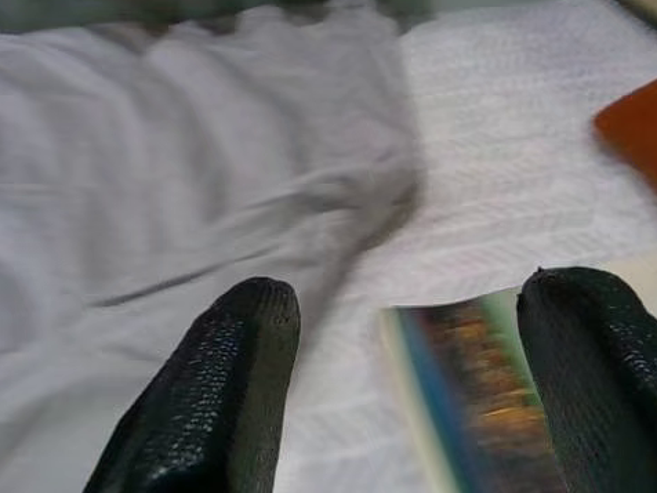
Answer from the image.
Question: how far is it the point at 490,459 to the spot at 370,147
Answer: approximately 38.0 centimeters

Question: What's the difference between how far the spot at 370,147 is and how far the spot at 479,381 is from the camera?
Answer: approximately 23.9 centimeters

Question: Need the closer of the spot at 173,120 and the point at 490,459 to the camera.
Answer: the point at 490,459

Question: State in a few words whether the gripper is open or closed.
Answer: It is open.

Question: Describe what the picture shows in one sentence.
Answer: Two dark, textured gripper fingers reach over a white textured surface with a crumpled pale grey cloth on the left, a flat item with a colourful printed picture at the lower right, and part of an orange-brown object at the right edge.

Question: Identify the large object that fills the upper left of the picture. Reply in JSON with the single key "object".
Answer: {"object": "crumpled pale grey cloth"}

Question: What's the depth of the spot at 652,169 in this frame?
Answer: approximately 50.2 centimeters

